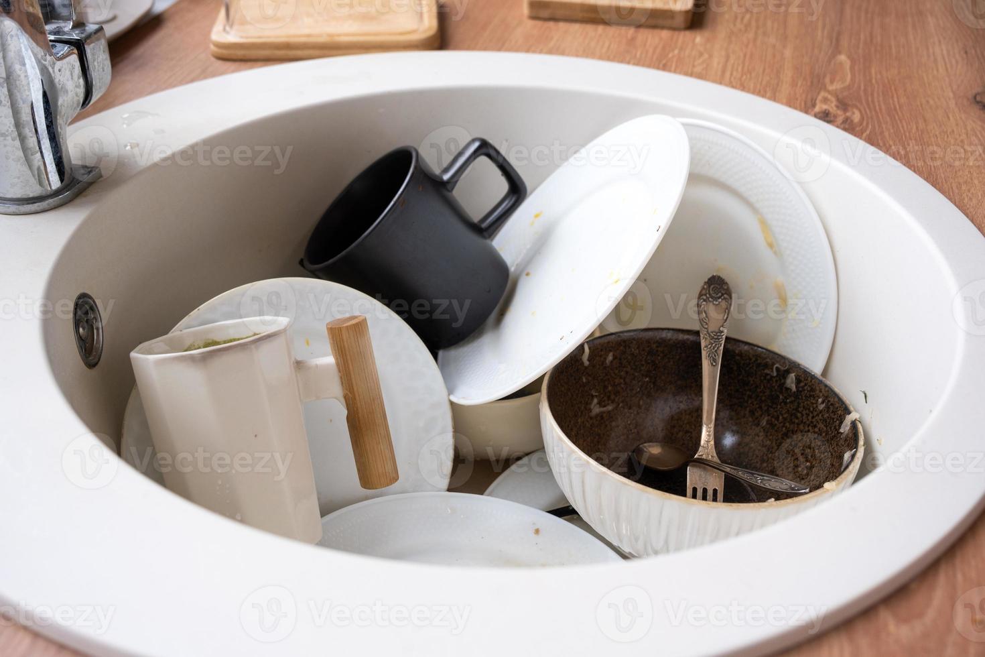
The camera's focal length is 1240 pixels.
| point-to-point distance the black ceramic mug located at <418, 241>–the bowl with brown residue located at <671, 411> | 16.5 cm |
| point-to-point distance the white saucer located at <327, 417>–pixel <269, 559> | 19.2 cm |
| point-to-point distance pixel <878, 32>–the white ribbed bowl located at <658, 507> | 42.7 cm |
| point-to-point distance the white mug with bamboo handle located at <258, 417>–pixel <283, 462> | 2.4 cm |
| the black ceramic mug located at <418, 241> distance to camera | 63.6 cm |
